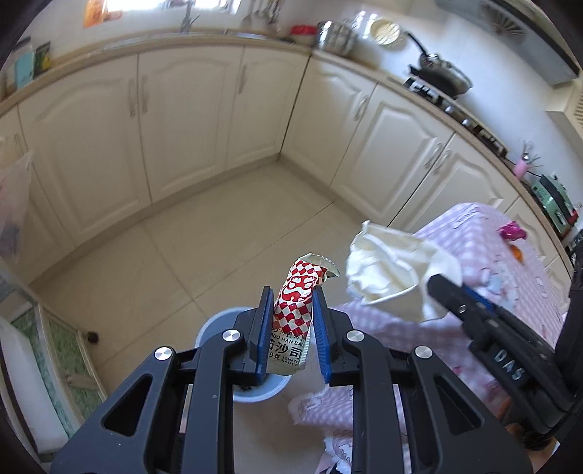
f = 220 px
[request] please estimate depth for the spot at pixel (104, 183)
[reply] 597 mm.
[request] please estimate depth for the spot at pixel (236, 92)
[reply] 793 mm.
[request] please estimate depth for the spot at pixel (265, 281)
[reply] 890 mm.
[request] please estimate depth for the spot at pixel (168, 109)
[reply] 623 mm.
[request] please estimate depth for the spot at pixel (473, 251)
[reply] 219 mm.
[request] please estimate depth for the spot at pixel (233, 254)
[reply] 928 mm.
